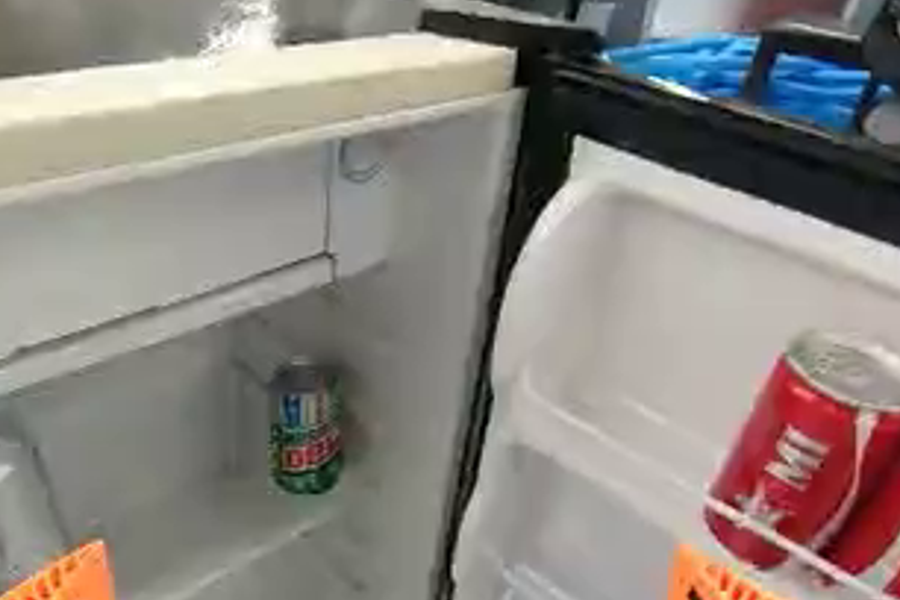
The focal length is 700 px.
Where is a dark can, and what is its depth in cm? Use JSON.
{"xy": [827, 425], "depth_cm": 28.0}
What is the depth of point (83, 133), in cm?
25.0
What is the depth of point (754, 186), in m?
0.316
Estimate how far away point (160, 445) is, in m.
0.647
